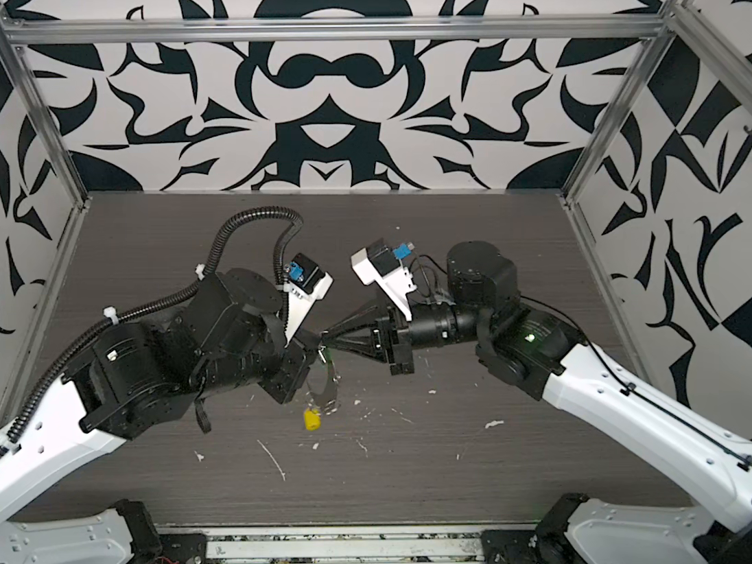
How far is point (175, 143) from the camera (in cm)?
116.7
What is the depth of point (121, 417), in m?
0.394
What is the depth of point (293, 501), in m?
0.803
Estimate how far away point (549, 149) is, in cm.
119.2
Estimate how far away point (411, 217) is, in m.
1.255
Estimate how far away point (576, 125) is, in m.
1.140
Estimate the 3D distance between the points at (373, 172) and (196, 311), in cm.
87.6
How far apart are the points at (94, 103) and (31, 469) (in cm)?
88.3
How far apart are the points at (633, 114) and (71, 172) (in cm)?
121.9
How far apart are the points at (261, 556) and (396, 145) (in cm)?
84.5
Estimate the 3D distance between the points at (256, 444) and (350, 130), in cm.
67.8
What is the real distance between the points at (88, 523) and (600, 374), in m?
0.579
